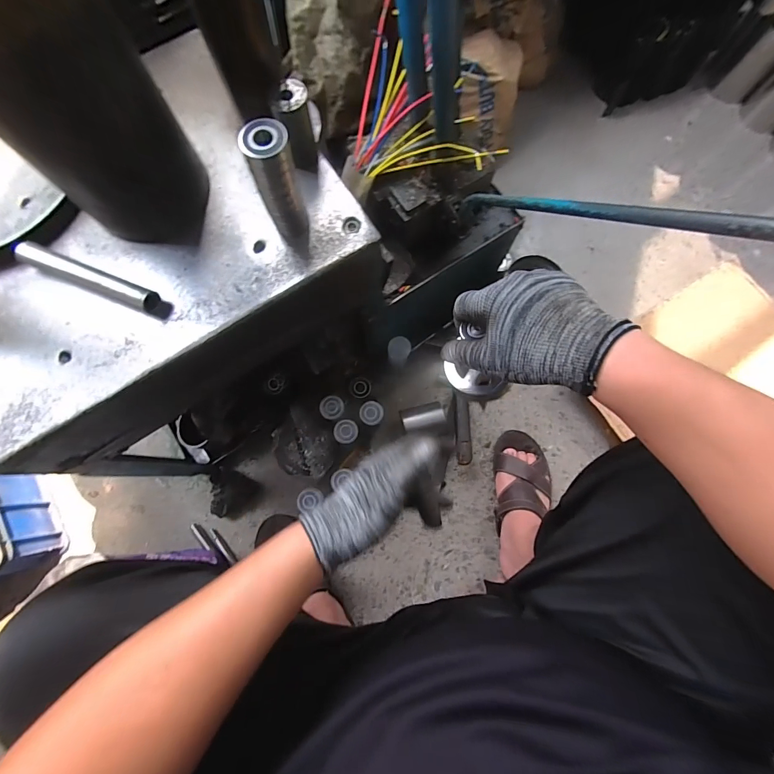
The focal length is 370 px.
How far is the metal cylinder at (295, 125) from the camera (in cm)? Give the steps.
Endpoints: (286, 79), (304, 171)
Physical size ~ 10.0 cm
Size in the image = sqrt((304 - 286)**2 + (171 - 79)**2) = 94 px
Distance from the camera = focal length * physical size / size in the image = 370 * 10.0 / 94 = 39.4 cm
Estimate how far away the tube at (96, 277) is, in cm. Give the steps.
Endpoints: (14, 247), (159, 306)
Physical size ~ 16.1 cm
Size in the image = sqrt((159 - 14)**2 + (306 - 247)**2) = 157 px
Distance from the camera = focal length * physical size / size in the image = 370 * 16.1 / 157 = 37.9 cm
